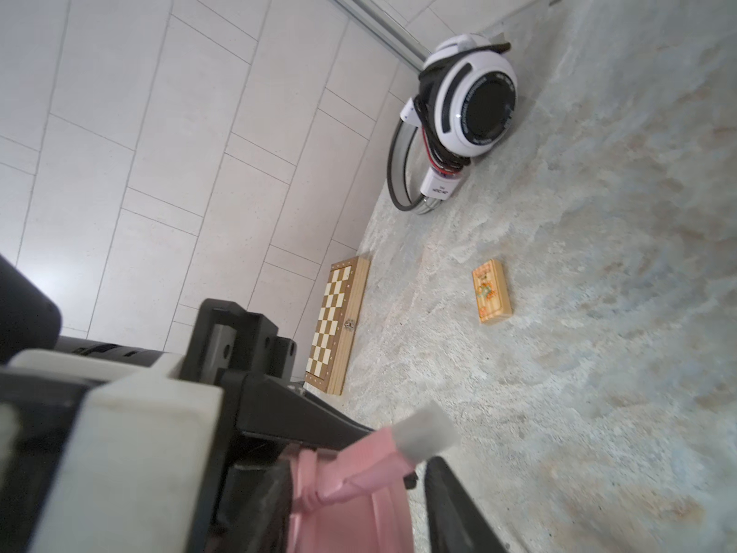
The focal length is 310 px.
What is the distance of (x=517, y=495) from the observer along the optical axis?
24.9 centimetres

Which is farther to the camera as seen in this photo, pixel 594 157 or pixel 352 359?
pixel 352 359

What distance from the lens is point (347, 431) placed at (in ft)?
0.416

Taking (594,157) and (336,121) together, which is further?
(336,121)

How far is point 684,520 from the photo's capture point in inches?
6.84

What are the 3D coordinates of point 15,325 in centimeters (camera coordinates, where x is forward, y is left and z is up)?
(10.7, 12.8, -1.6)

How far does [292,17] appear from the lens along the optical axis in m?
0.582

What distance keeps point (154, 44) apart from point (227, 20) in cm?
12.5

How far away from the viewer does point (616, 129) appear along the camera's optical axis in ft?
0.930

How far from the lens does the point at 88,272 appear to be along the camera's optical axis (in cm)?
56.0

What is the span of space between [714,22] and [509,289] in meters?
0.226

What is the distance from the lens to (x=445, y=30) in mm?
583

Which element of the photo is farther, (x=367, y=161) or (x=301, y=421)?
(x=367, y=161)

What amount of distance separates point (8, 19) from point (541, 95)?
74.1cm

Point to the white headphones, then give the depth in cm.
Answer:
[472, 110], 35.5 cm

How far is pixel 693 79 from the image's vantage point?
0.249 m

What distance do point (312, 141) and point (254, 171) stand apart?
131 millimetres

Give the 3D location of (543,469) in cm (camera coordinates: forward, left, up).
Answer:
(24.0, -13.7, -14.3)

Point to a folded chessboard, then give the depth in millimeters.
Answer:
[336,326], 571 millimeters
